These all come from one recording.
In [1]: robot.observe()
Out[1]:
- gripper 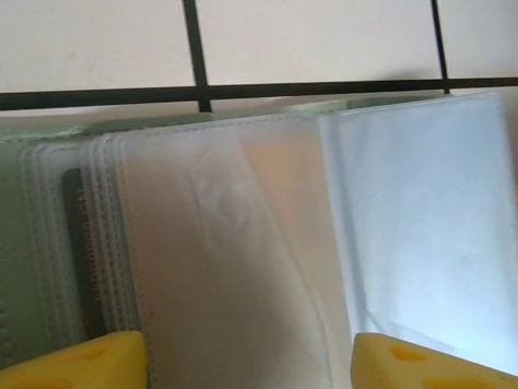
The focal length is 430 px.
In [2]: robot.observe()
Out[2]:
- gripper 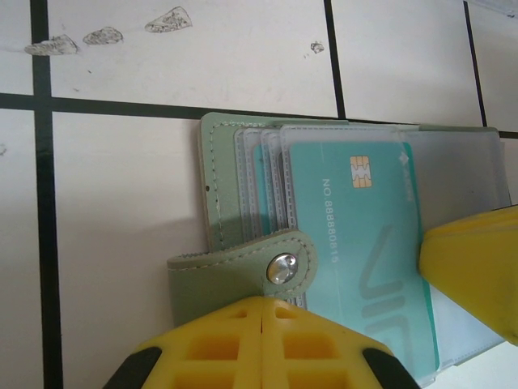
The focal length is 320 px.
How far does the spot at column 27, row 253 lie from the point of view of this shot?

around 0.077 m

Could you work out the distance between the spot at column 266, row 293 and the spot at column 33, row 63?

around 0.086 m

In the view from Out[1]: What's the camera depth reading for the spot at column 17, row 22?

around 0.094 m

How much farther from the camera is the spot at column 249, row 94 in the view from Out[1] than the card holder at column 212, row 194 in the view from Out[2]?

0.028 m

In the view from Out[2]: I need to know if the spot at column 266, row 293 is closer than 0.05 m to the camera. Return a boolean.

false

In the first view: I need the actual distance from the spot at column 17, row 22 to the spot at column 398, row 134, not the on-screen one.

around 0.108 m

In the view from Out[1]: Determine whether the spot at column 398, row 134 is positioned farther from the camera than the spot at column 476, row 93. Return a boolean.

false

